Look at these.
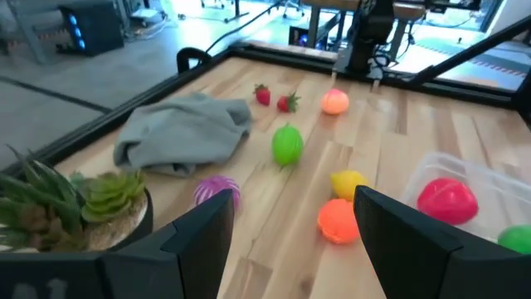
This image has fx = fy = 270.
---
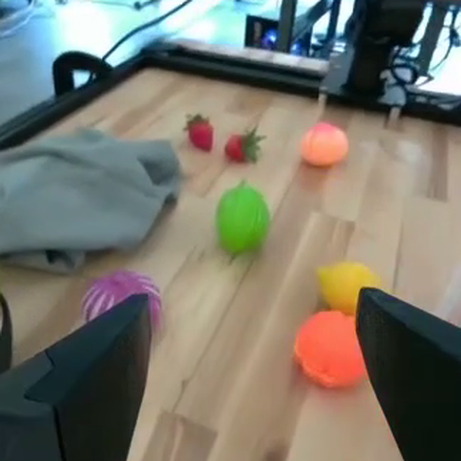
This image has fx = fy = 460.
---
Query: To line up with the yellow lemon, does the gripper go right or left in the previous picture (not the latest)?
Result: right
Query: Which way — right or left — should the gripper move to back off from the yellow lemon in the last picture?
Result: left
